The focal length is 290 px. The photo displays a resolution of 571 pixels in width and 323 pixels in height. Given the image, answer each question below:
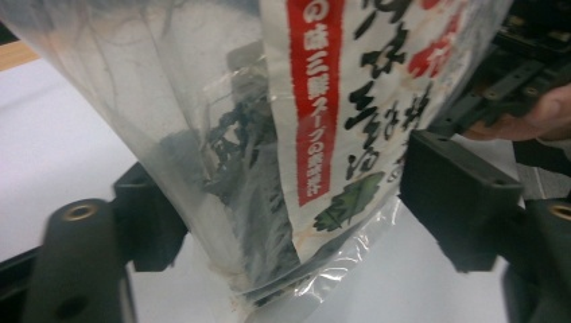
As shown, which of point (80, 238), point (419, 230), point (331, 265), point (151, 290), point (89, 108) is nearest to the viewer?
point (80, 238)

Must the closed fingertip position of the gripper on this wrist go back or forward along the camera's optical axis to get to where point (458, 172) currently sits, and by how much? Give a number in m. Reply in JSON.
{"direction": "back", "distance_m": 0.023}

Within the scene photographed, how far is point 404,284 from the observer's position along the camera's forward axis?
19.6 cm

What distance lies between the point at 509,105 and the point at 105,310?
23.4 centimetres

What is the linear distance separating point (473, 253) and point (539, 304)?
23 mm

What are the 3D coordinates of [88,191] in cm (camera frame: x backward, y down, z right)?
(-20.9, 2.2, -14.2)

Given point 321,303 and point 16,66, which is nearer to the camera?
point 321,303

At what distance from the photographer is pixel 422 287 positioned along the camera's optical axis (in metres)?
0.197

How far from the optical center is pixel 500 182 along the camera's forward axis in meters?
0.078

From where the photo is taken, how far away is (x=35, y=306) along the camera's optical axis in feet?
0.161

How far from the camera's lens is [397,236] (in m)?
0.225

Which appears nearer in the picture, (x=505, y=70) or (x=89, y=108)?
(x=505, y=70)

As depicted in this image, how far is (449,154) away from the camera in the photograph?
0.090m

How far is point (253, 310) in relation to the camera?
0.551ft

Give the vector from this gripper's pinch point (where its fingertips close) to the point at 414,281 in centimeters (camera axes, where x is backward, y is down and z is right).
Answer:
(-9.1, 8.7, 8.3)

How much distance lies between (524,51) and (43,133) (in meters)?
0.373

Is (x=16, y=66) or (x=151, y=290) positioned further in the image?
(x=16, y=66)

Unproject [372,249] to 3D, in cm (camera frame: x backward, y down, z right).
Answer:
(-21.2, 6.4, 6.3)

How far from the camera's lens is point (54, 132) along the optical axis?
24.5 cm

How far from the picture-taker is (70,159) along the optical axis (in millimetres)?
228

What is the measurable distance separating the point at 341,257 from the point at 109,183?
0.584ft

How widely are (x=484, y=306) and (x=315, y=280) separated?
0.115m

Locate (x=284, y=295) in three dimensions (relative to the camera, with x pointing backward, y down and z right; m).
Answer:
(-0.179, 0.082, -0.001)

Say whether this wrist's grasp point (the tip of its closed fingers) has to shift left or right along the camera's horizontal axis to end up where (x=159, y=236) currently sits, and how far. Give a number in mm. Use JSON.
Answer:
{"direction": "left", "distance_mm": 40}

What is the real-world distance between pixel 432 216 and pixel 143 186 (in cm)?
8.9

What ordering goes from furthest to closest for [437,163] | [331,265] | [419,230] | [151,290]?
[419,230] → [331,265] → [151,290] → [437,163]

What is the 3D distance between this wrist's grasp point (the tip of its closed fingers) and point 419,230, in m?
0.171
